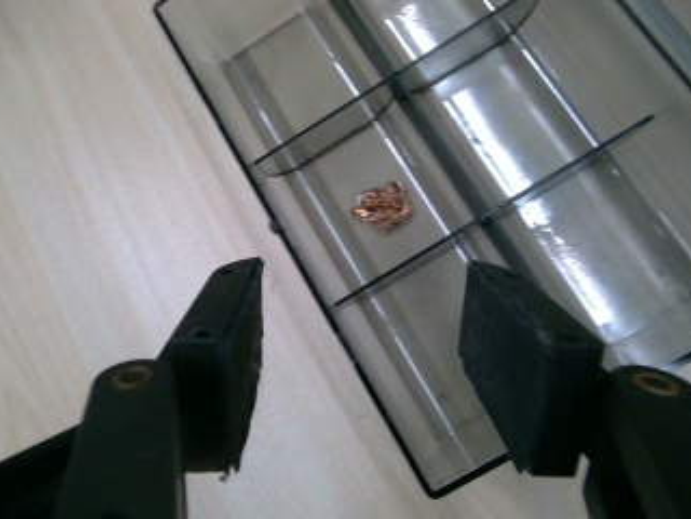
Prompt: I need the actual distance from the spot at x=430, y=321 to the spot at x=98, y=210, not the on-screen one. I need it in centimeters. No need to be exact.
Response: 15 centimeters.

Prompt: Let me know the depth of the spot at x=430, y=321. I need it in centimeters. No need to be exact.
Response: 18 centimeters.

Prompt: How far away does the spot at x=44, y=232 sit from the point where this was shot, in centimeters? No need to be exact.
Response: 21 centimeters.

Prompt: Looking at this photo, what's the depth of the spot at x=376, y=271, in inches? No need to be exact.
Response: 7 inches.

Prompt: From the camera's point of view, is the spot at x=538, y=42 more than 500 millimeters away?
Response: Nope.

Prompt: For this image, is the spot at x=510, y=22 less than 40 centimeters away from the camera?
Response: Yep.

